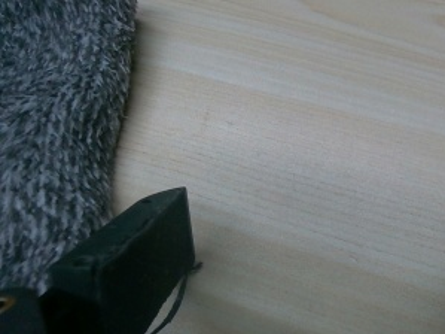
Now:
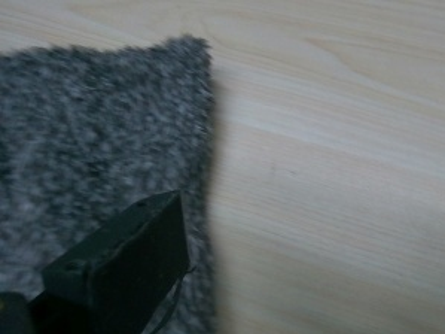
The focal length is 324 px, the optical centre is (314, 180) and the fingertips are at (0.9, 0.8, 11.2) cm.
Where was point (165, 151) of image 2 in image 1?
[57, 89]
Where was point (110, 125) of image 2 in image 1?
out of view
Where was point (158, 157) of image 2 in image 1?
[46, 96]
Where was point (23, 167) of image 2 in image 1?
out of view
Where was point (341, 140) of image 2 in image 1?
[293, 87]
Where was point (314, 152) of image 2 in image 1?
[259, 100]
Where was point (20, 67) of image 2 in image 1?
out of view
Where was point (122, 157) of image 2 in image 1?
[2, 99]
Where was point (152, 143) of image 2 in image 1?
[43, 82]
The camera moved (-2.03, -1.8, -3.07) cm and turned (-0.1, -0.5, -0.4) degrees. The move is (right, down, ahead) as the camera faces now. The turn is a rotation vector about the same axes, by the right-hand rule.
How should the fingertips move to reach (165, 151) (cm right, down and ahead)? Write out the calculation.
Same point in image 1: (57, 89)
Lens distortion: small
With the camera's turn undone = (57, 89) rotated by (0.1, 0.5, 0.4) degrees = (62, 87)
Parallax in x = 62 − 165 = -103 px
Pixels from centre = 62 − 314 = -252 px
Depth = (focal length × move right − pixels from centre × move ahead) ÷ parallax = (324 × (-2.03) − (-252) × (-3.07)) ÷ (-103) = (-657.72 − 773.64) ÷ (-103) = -1431.36 ÷ (-103) = 13.9 cm
Right of the camera = (x − centre x) × depth ÷ focal length = (165 − 314) × 13.9 ÷ 324 = -6.4 cm
Down from the camera = (y − centre y) × depth ÷ focal length = (151 − 180) × 13.9 ÷ 324 = -1.2 cm
From the fingertips = (right, down, depth) − fingertips = (-6.4, -1.2, 13.9) − (0.9, 0.8, 11.2) = (-7.3, -2.0, 2.7) cm
Between the fingers? no
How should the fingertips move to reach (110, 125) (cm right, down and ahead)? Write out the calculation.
Same point in image 1: out of view, so can't triangulate
Depth ≈ 14.7 cm
Right of the camera = (x − centre x) × depth ÷ focal length = (110 − 314) × 14.7 ÷ 324 = -9.3 cm
Down from the camera = (y − centre y) × depth ÷ focal length = (125 − 180) × 14.7 ÷ 324 = -2.5 cm
From the fingertips = (right, down, depth) − fingertips = (-9.3, -2.5, 14.7) − (0.9, 0.8, 11.2) = (-10.2, -3.3, 3.5) cm
Between the fingers? no
